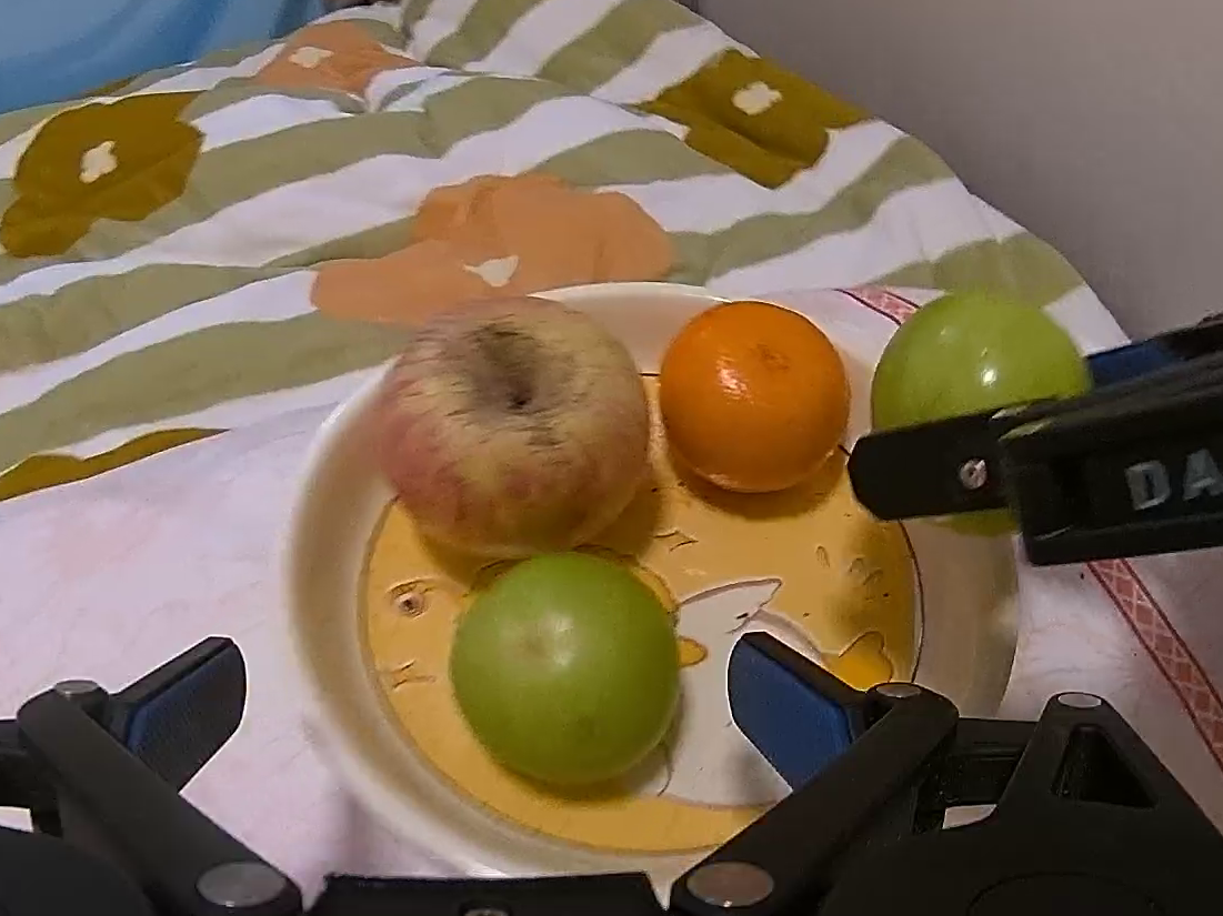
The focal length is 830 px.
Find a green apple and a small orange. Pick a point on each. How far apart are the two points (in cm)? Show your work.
Green apple: pixel (565, 657), depth ≈ 16.9 cm
Small orange: pixel (757, 396), depth ≈ 22.0 cm
Offset across the image ≈ 8.2 cm
Depth offset = 22.0 - 16.9 = 5.1 cm
Distance = sqrt(offset across the image^2 + depth offset^2) = sqrt(8.2^2 + 5.1^2) = 9.7 cm
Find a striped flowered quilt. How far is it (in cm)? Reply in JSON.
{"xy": [22, 301], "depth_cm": 66.4}
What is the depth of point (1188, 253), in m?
0.586
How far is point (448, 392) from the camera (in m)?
0.201
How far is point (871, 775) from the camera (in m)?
0.078
